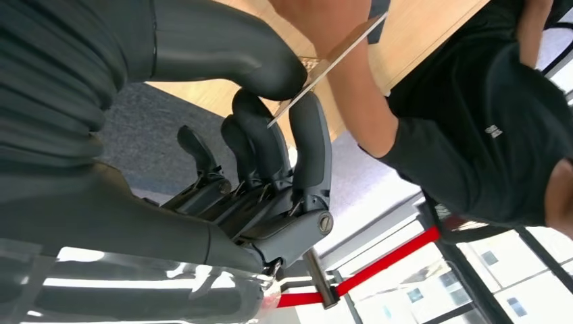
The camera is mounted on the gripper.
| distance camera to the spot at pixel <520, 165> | 526 mm |
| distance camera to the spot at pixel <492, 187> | 528 mm |
